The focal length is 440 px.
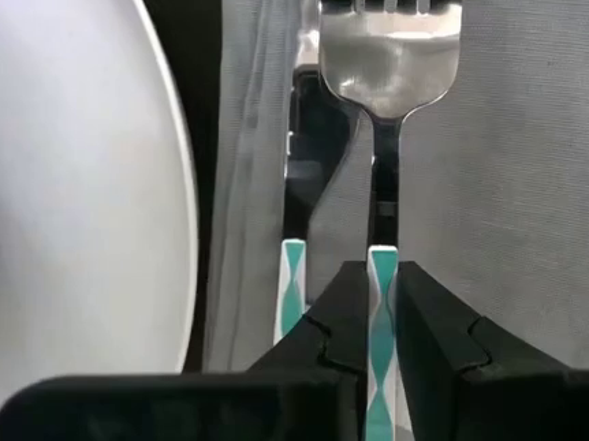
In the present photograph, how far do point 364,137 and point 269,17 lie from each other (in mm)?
43

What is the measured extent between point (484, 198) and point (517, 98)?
0.089 feet

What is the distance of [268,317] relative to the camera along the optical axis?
142 millimetres

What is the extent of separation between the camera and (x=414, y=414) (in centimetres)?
8.1

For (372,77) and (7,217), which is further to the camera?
(7,217)

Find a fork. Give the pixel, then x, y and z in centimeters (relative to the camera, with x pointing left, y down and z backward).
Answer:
[388,60], at (-2.4, -4.1, -11.0)

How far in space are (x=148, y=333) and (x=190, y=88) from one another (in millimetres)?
79

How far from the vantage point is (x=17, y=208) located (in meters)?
0.158

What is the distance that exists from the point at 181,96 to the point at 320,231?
0.058 meters

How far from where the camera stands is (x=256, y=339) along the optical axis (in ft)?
0.475

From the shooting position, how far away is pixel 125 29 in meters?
0.129

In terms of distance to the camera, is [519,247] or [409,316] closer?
[409,316]

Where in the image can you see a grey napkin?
[555,171]

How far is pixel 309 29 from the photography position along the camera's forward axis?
0.119m

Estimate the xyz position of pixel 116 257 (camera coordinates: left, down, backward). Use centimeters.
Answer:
(5.7, 1.2, -15.1)

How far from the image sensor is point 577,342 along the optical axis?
113mm

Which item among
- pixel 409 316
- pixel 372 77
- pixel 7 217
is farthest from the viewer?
pixel 7 217

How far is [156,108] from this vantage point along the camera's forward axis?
13.2cm

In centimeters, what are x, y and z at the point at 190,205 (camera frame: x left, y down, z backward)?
(2.9, -0.4, -13.0)
